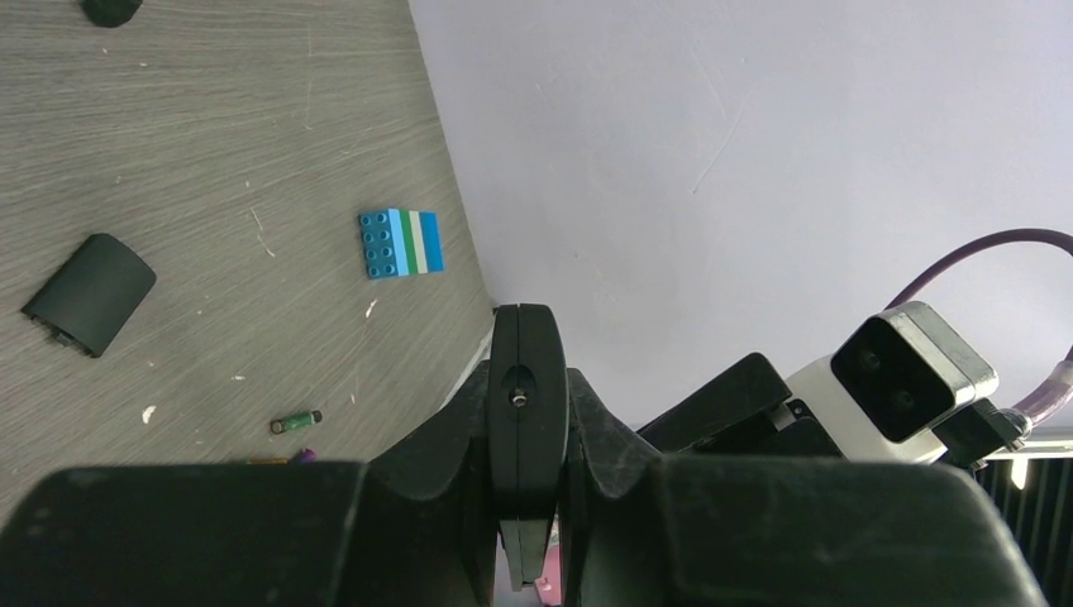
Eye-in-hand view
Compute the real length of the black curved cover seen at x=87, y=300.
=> around 5.6 cm
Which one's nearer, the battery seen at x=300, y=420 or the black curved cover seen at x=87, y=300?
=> the black curved cover
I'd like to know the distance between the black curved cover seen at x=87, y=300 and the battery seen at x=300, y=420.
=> around 16.4 cm
